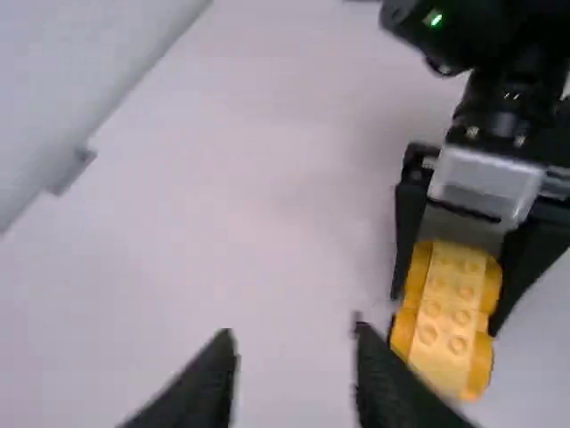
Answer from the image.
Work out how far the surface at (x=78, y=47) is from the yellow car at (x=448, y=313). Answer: ~46.5 centimetres
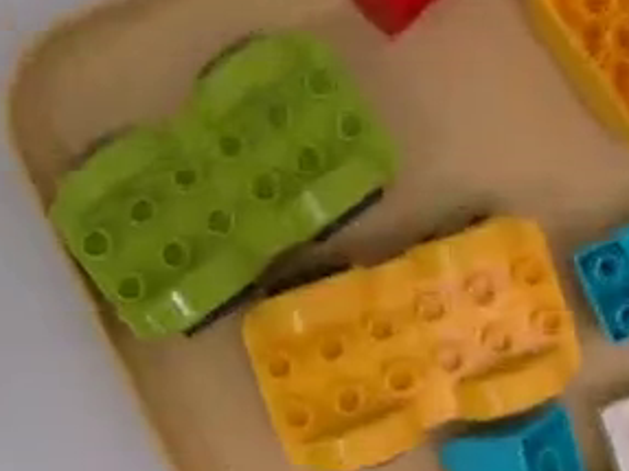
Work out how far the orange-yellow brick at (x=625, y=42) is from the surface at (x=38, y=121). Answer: ~18.7 centimetres
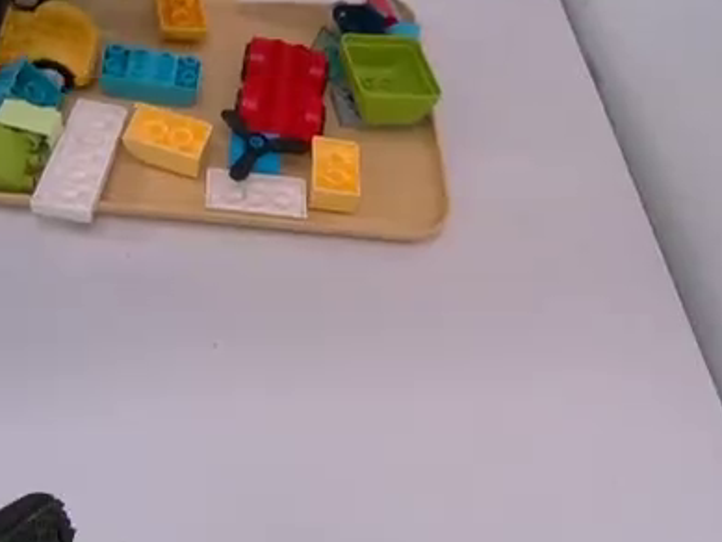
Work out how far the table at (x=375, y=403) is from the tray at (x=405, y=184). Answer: ~17.3 centimetres
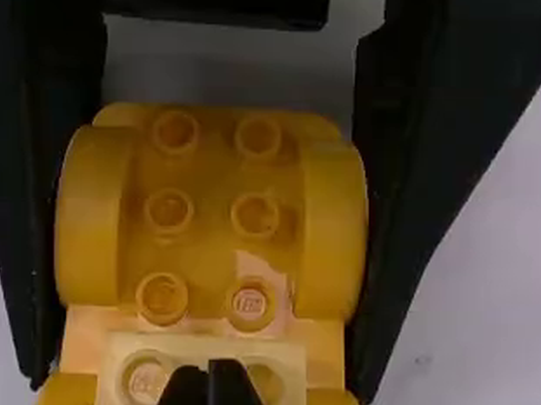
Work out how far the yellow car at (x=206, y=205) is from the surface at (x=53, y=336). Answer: ~4.1 centimetres
